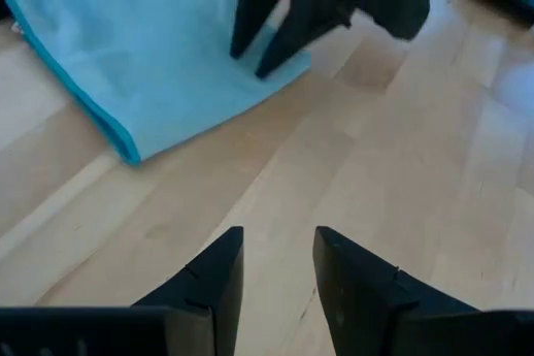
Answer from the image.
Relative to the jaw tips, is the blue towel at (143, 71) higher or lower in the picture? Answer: higher
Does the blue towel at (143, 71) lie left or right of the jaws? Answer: left
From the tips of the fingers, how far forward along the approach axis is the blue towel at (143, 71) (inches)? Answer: 7.0 in
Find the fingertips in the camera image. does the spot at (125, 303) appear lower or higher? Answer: lower
